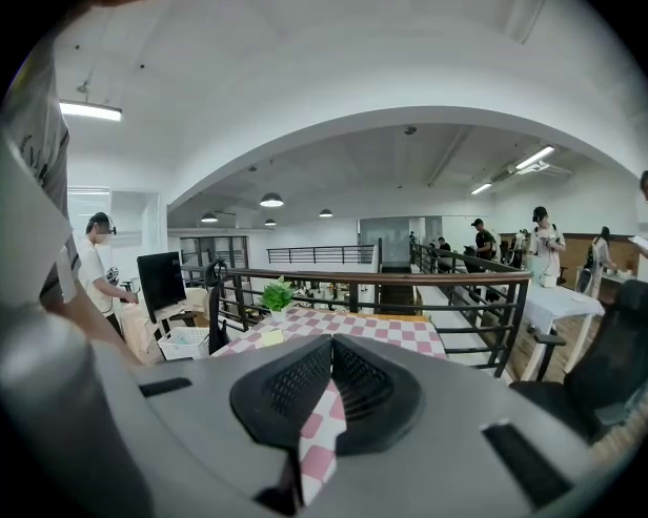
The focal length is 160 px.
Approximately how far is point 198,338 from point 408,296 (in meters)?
5.77

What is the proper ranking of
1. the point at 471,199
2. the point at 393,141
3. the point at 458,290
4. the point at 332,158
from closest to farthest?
1. the point at 458,290
2. the point at 393,141
3. the point at 332,158
4. the point at 471,199

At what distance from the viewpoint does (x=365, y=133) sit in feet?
9.20

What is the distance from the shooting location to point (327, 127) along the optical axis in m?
1.05

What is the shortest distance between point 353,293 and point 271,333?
0.63m

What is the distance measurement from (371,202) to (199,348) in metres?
6.39

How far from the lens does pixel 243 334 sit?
793 millimetres

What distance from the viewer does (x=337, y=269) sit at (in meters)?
7.08

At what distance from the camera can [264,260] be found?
8.08 metres

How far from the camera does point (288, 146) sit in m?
1.29

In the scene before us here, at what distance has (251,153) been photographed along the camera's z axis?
1351 millimetres

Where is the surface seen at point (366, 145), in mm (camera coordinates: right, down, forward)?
(984, -2704, 3219)

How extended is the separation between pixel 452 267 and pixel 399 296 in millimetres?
3464

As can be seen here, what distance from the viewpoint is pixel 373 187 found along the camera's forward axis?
570.4 cm

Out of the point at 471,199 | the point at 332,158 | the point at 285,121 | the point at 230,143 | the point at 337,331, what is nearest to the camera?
the point at 337,331

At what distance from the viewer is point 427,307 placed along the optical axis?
953mm

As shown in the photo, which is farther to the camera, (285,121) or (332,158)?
(332,158)

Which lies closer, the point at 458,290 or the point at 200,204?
the point at 458,290

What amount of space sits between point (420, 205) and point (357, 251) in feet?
10.34

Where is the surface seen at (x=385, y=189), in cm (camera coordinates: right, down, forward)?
(234.8, -268.5, 557.2)

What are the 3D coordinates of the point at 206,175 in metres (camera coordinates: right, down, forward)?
(-1.502, -1.052, 1.643)

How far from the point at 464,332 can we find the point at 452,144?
389.0cm

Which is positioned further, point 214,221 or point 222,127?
point 214,221
